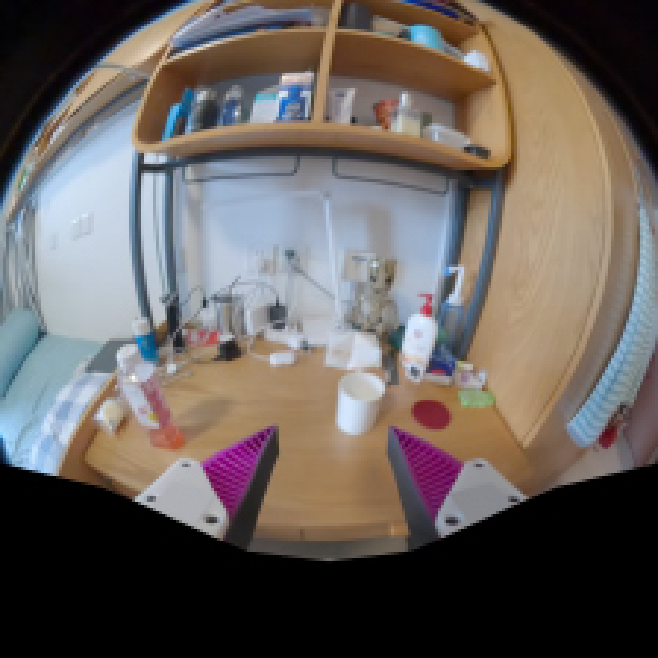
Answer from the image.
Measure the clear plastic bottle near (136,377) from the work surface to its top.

~185 millimeters.

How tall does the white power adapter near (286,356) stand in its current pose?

~17 millimeters.

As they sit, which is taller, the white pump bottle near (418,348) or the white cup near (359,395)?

The white pump bottle.

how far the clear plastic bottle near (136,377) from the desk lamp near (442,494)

~369 millimeters.

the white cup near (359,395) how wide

~61 millimeters.

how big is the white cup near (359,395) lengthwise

~109 millimeters.

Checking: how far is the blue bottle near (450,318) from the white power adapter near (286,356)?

~422 millimeters.

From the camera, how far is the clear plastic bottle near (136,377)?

~275 millimeters.

